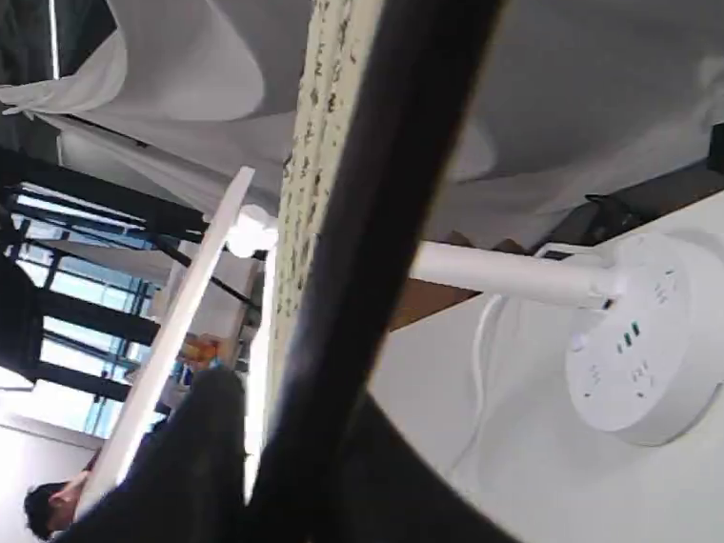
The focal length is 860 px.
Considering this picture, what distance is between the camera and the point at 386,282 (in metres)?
0.076

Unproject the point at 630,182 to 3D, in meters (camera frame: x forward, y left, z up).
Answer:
(2.278, -0.678, 0.229)

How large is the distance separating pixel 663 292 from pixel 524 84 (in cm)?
151.1

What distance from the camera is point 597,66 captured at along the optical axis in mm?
1927

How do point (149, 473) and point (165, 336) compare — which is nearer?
point (149, 473)

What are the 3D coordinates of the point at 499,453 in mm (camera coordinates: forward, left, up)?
(818, -124, -166)

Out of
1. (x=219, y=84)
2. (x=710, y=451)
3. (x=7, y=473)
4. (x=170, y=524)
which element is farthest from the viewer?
(x=7, y=473)

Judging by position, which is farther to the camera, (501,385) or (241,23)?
(241,23)

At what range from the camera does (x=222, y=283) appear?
285.8 centimetres

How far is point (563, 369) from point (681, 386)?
0.193 metres

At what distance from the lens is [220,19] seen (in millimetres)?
1965

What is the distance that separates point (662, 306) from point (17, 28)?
6.141m

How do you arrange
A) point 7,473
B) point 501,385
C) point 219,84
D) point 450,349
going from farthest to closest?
point 7,473
point 219,84
point 450,349
point 501,385

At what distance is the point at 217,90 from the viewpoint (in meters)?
2.263

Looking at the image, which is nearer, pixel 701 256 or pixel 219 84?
pixel 701 256

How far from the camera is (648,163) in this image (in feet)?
7.208

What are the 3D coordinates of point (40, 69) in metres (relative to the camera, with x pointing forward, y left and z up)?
(5.897, 2.282, 1.438)

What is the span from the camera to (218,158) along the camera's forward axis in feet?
8.805

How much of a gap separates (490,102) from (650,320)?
5.188ft

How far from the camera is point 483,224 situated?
8.863ft

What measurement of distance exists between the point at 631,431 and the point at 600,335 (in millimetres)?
79

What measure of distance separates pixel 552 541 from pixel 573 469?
57 mm

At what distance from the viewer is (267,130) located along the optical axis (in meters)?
2.448
